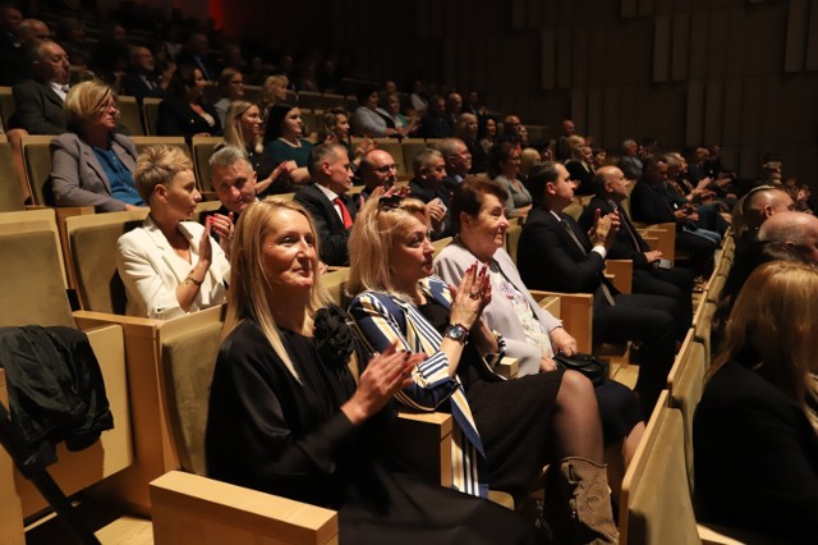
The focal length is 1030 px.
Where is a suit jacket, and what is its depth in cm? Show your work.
Pixel: (428, 374)
Edges: (380, 292), (487, 491)
Span in pixels = sqrt((487 - 380)^2 + (491 - 292)^2) = 226 px
Real span: about 65.1 cm
Depth = focal length * real span / span in pixels = 1030 * 65.1 / 226 = 296.7 cm
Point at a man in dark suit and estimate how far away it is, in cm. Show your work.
Pixel: (584, 273)
Edges: (528, 181), (666, 380)
Span in pixels = sqrt((666 - 528)^2 + (380 - 181)^2) = 242 px
Real span: about 105.5 cm
Depth = focal length * real span / span in pixels = 1030 * 105.5 / 242 = 449.0 cm
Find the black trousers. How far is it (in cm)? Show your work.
Pixel: (646, 331)
Edges: (624, 294), (661, 390)
Span in pixels = sqrt((661 - 624)^2 + (390 - 294)^2) = 103 px
Real span: about 44.1 cm
Depth = focal length * real span / span in pixels = 1030 * 44.1 / 103 = 441.0 cm
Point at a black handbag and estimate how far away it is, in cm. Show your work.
Pixel: (584, 366)
Edges: (554, 355), (607, 375)
Span in pixels = sqrt((607 - 554)^2 + (375 - 355)^2) = 57 px
Real span: about 19.0 cm
Depth = focal length * real span / span in pixels = 1030 * 19.0 / 57 = 343.3 cm
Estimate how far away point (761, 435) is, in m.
2.50
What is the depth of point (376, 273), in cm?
315.8
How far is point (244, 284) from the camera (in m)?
2.73
